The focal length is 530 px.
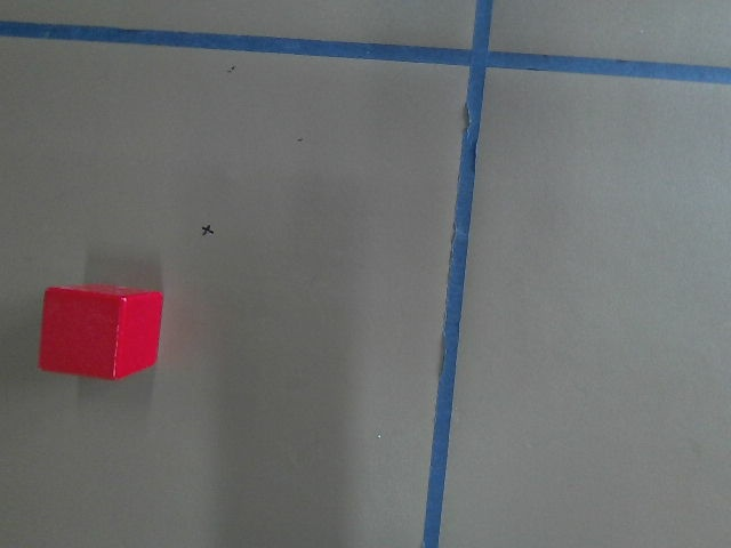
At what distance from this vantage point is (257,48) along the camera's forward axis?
346 millimetres

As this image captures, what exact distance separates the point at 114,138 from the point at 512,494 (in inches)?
13.85

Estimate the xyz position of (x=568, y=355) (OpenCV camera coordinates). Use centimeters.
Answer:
(12.8, 5.3, 33.7)

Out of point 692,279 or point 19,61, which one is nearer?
point 692,279

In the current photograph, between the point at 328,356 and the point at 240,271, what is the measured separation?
8.1 centimetres

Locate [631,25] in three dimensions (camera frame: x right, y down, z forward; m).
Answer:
(0.166, -0.155, 0.330)

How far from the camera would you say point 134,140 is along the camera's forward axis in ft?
1.158

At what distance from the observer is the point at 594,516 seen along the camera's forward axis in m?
0.338

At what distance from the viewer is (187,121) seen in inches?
13.78

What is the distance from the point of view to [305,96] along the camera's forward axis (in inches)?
13.56

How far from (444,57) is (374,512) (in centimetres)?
29.9

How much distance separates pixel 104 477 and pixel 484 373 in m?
0.266

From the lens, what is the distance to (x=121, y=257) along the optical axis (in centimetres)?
35.5

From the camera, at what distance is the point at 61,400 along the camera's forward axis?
1.179 ft

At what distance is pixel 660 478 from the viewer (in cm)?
33.5

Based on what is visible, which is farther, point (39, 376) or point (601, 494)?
point (39, 376)

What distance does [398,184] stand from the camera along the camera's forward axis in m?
0.342

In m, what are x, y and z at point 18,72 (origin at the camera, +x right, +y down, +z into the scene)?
(-0.237, -0.136, 0.357)

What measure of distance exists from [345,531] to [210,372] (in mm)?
138

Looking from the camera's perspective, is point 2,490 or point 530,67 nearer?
point 530,67

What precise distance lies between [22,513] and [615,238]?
1.438 ft
